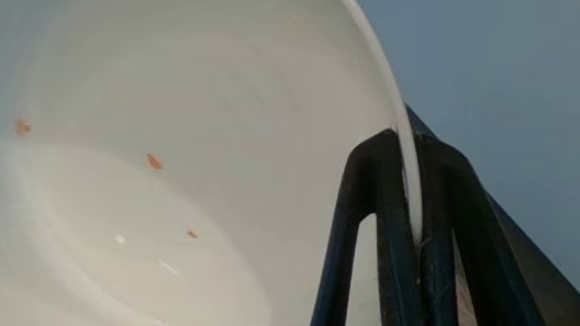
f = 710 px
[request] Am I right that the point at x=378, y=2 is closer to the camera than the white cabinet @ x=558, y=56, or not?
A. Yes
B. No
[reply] B
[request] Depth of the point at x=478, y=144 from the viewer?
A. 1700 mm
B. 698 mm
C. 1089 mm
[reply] B
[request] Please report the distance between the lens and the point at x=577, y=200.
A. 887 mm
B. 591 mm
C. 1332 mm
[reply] B
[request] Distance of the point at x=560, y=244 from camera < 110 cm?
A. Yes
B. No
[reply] A
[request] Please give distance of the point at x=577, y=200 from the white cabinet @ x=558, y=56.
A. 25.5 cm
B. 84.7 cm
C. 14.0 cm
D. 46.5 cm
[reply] C
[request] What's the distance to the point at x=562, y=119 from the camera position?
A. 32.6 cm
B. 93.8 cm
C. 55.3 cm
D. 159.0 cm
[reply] C
